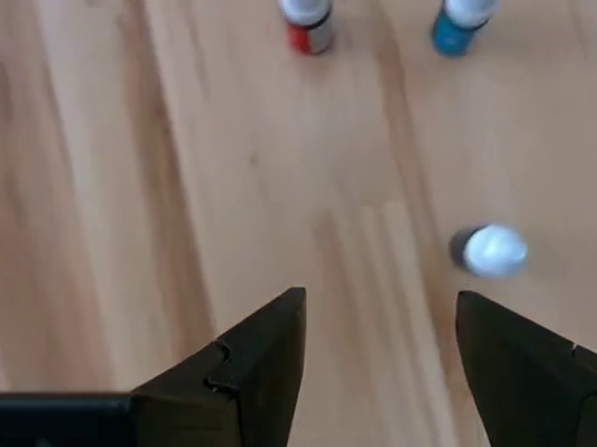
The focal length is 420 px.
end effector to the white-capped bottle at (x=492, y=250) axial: 2.8 centimetres
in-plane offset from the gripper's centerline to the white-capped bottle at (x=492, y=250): 3.4 centimetres right and 0.6 centimetres up
